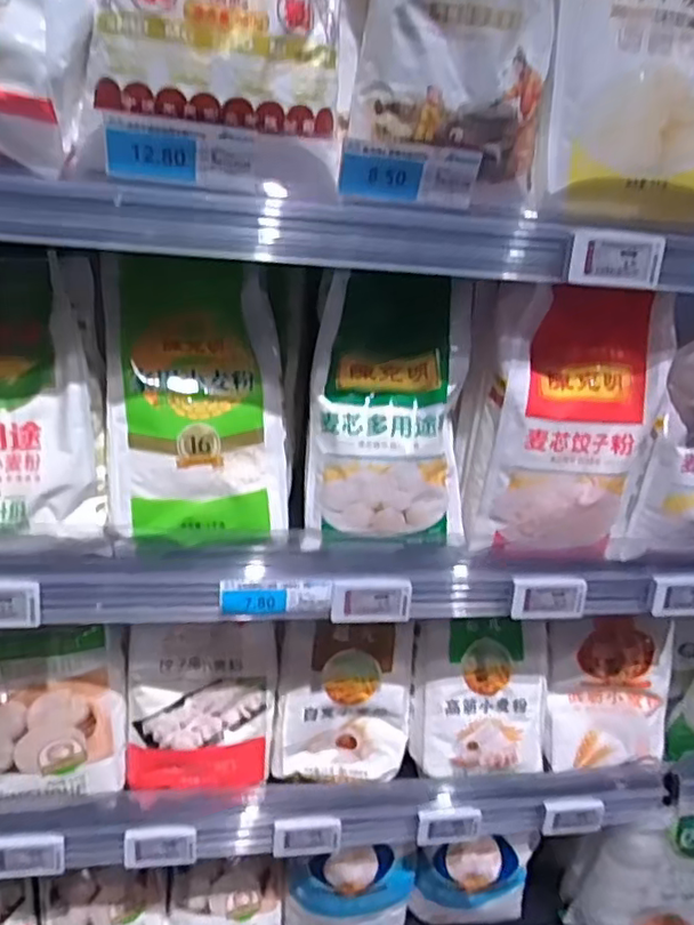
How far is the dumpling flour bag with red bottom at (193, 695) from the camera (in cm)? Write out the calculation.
Endpoints: (201, 623), (201, 790)
Real span ≈ 16.7 cm
Span in pixels = 790 - 623 = 167 px
Focal length ≈ 680 px
Depth = focal length × real span / span in pixels = 680 × 16.7 / 167 = 68.0 cm
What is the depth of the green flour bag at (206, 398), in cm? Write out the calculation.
Endpoints: (191, 258), (199, 543)
Real span ≈ 24.3 cm
Span in pixels = √((199 - 191)² + (543 - 258)²) = 285 px
Depth = focal length × real span / span in pixels = 680 × 24.3 / 285 = 58.0 cm
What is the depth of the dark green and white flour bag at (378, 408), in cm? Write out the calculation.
Endpoints: (394, 272), (382, 540)
Real span ≈ 22.9 cm
Span in pixels = √((394 - 382)² + (540 - 272)²) = 268 px
Depth = focal length × real span / span in pixels = 680 × 22.9 / 268 = 58.1 cm
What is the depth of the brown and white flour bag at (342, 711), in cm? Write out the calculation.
Endpoints: (341, 624), (341, 781)
Real span ≈ 16.7 cm
Span in pixels = 781 - 624 = 157 px
Depth = focal length × real span / span in pixels = 680 × 16.7 / 157 = 72.3 cm
